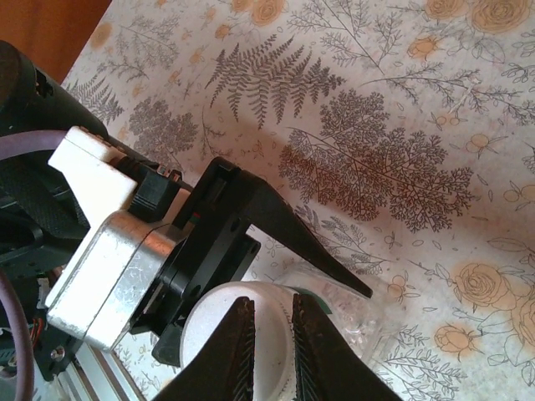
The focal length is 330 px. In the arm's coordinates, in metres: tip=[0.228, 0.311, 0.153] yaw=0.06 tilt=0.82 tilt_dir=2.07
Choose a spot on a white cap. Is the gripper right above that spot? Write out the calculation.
White cap: pixel (273, 379)
Spot straight below the gripper: (282, 311)
Gap right in the image: about -0.003 m
Gap up in the image: about -0.020 m
Image right, in the arm's axes = (cos(yaw), sin(yaw)) = (cos(0.06), sin(0.06)) = (0.998, 0.060)
Image up, in the arm's axes = (-sin(yaw), cos(yaw)) = (-0.060, 0.998)
Move = gap right * image right + gap up * image up = -0.003 * (0.998, 0.060) + (-0.020) * (-0.060, 0.998) = (-0.002, -0.020) m
Target = tip + move = (0.228, 0.311) + (-0.002, -0.020) = (0.226, 0.291) m
Distance to move = sqrt((-0.002)^2 + (-0.020)^2) = 0.02010 m
Lined up (within 0.02 m)? 0.02010 >= 0.02, so no
